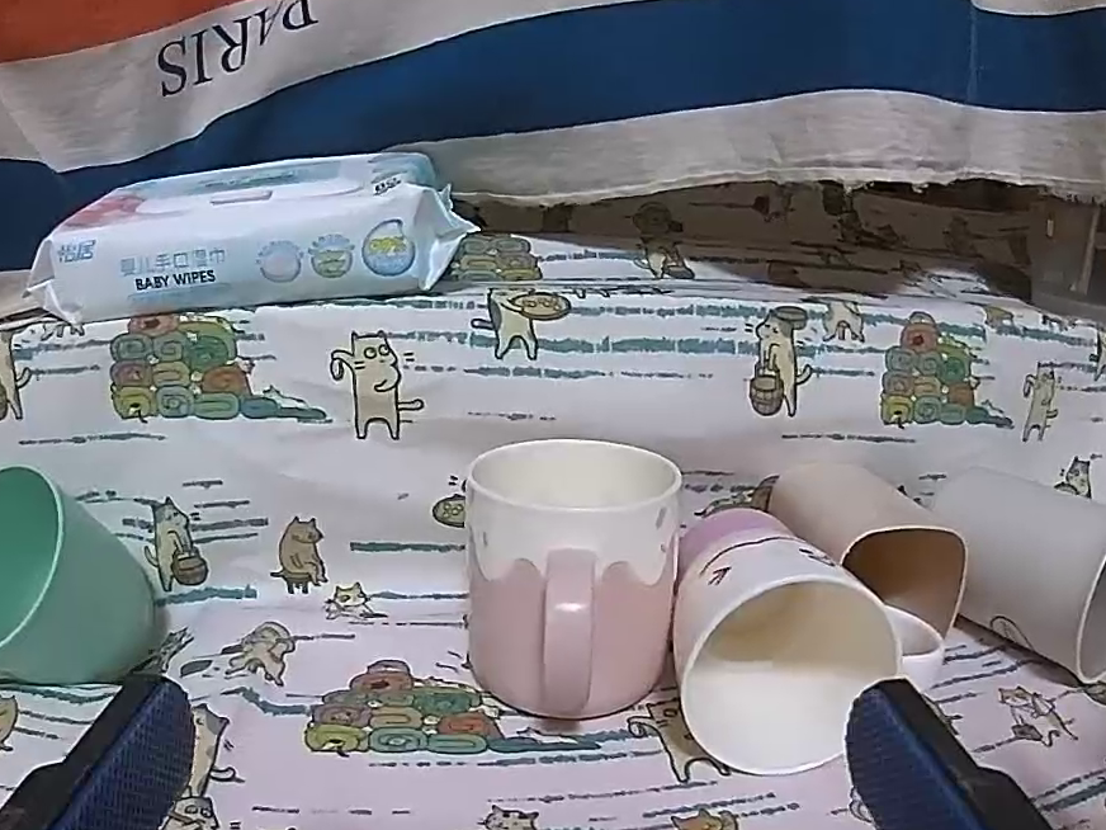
<question>How far would I have to move to get from the beige cup @ (846, 509) to the white mug @ (1058, 567) in a straight line? Report lengths in centimeters. Spell it out.</question>
<answer>ten centimetres</answer>
<question>Before I pick it up, is the pink mug @ (571, 520) wider than 5 centimetres? (Y/N)</question>
<answer>Y</answer>
<question>Find the depth of the beige cup @ (846, 509). Report lengths in centimeters. Spell it out.</question>
<answer>thirty-three centimetres</answer>
